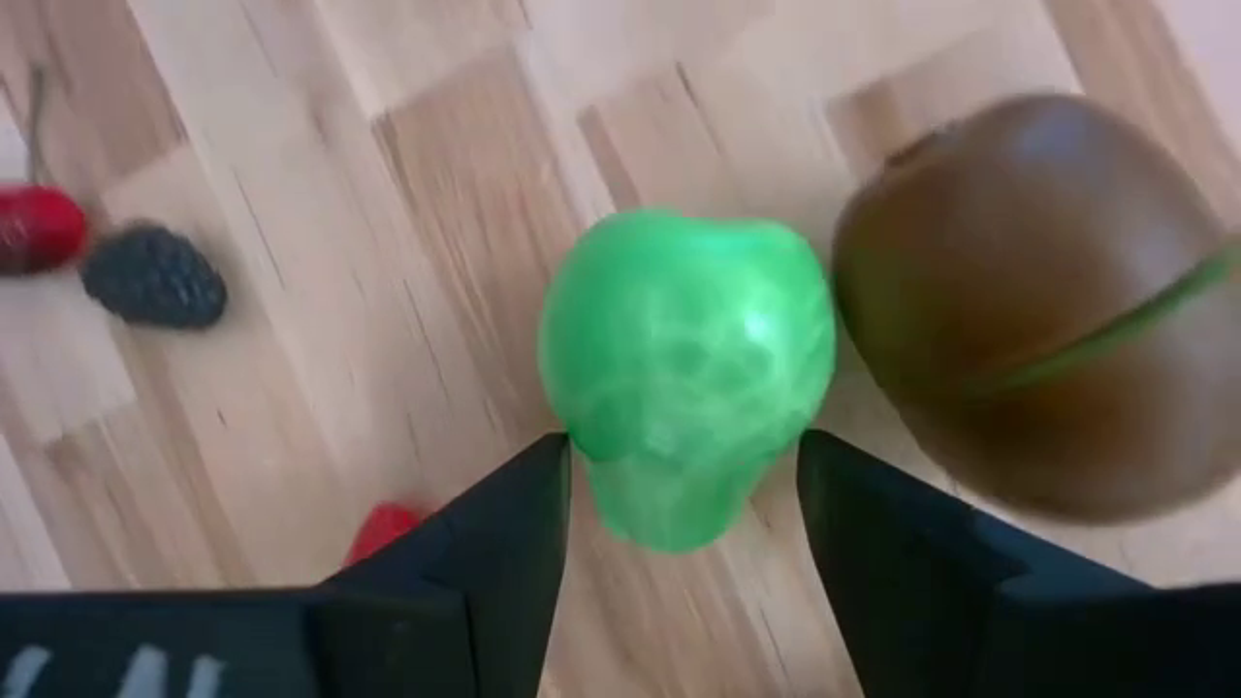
What's the bright green toy fruit at (x=689, y=369)'s width? -> I'd put it at 2.0 inches.
What distance separates the bright green toy fruit at (x=689, y=369) from the brown kiwi at (x=1038, y=299)? -> Roughly 1.9 inches in a straight line.
